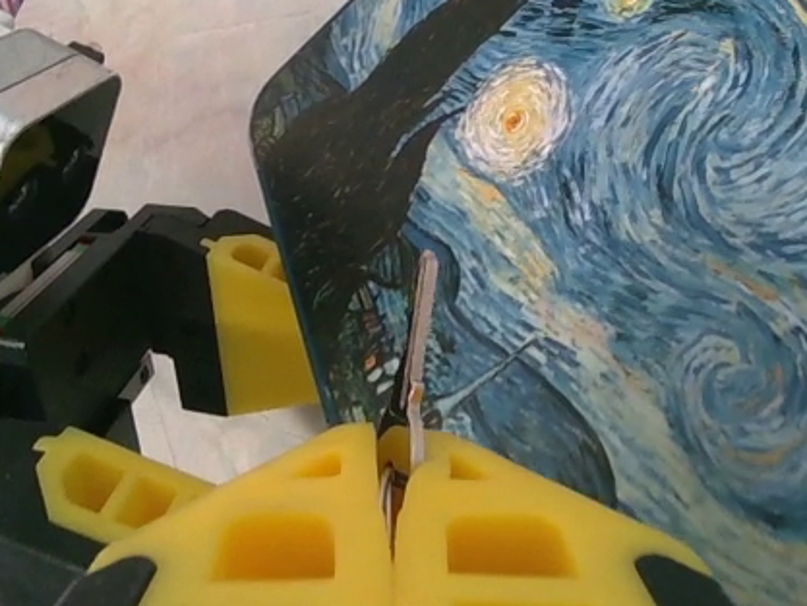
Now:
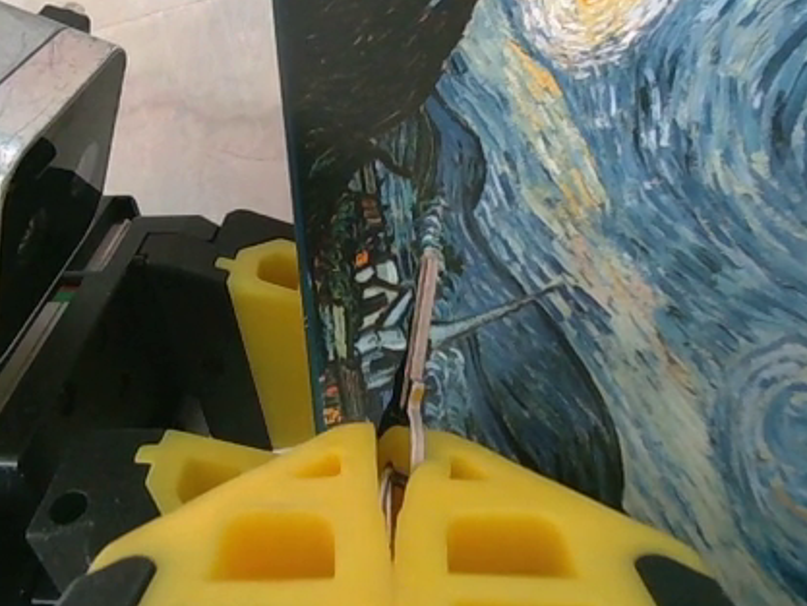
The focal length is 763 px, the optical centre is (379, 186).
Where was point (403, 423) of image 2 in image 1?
on the gripper
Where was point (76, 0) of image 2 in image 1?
[164, 5]
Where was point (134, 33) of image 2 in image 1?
[222, 40]
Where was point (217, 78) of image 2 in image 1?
hidden
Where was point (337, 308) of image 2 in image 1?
moved
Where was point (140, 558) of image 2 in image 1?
on the gripper
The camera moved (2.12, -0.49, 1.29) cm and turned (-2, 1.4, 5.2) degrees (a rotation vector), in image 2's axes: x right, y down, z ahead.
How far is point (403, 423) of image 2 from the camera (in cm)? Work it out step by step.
Match in image 1: it moves with the camera, so can't triangulate
Depth ≈ 9.1 cm
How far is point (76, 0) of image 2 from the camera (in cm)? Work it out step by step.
Match in image 1: (164, 5)
Lens distortion: small
With the camera's turn undone = (164, 5) rotated by (2, -1.4, -5.2) degrees = (125, -3)
Parallax in x = 125 − 76 = 49 px
Pixels from centre = 125 − 379 = -254 px
Depth = (focal length × move right − pixels from centre × move ahead) / parallax = (763 × 2.12 − (-254) × 1.29) / 49 = (1617.56 − (-327.66)) / 49 = 1945.22 / 49 = 39.7 cm
